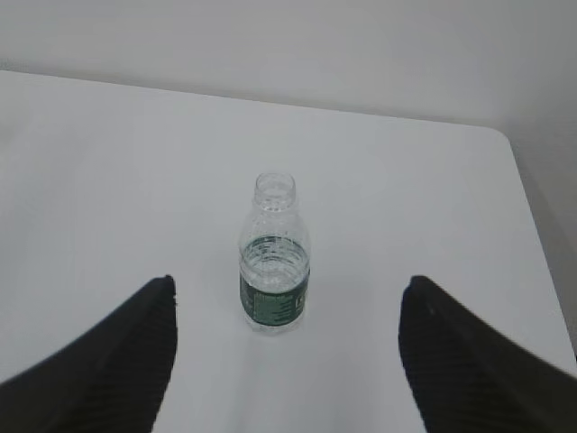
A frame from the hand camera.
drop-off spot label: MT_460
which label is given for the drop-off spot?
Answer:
MT_460
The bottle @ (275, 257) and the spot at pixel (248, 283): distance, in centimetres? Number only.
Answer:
3.9
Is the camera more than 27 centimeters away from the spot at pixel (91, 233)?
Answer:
Yes
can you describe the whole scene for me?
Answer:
a see-through bottle with a greenish label stands by itself on a plain pale surface. two dark gripper fingers reach in from the lower left and lower right, and neither one is touching the bottle. past the edge of the surface it's just plain grey.
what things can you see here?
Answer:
there's a clear bottle with a green label on a pale flat surface, plus two dark gripper fingers at the bottom.
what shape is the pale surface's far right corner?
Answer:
it's rounded off rather than sharp.
